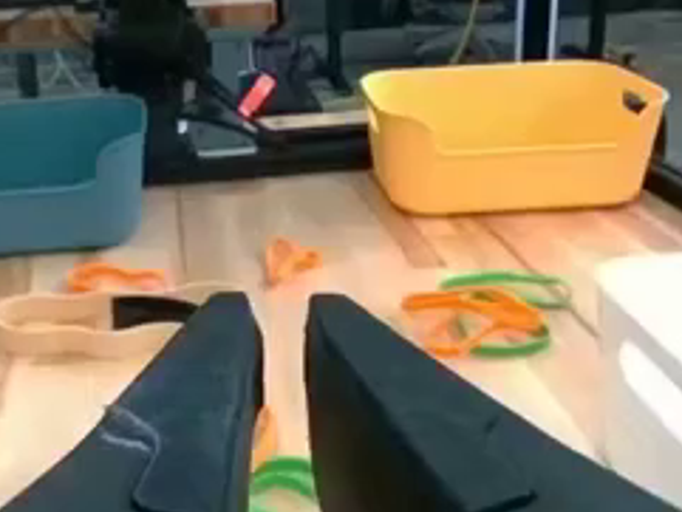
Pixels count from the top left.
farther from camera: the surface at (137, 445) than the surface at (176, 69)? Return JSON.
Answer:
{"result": false}
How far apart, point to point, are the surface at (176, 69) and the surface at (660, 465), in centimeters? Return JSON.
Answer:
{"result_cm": 49.1}
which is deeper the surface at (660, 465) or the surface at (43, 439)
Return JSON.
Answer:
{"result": "surface at (43, 439)"}
